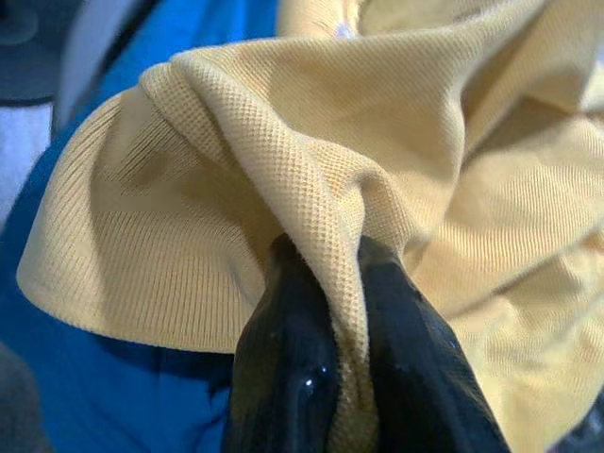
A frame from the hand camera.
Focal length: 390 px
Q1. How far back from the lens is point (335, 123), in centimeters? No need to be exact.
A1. Roughly 10cm.

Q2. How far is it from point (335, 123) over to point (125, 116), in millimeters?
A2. approx 49mm

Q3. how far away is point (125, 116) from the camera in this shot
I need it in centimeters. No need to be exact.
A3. Approximately 9cm.

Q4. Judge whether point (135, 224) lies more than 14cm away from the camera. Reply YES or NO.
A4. NO.

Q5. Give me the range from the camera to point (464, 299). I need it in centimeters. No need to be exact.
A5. Maybe 11cm.

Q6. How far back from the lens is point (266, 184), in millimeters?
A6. It's about 63mm away.

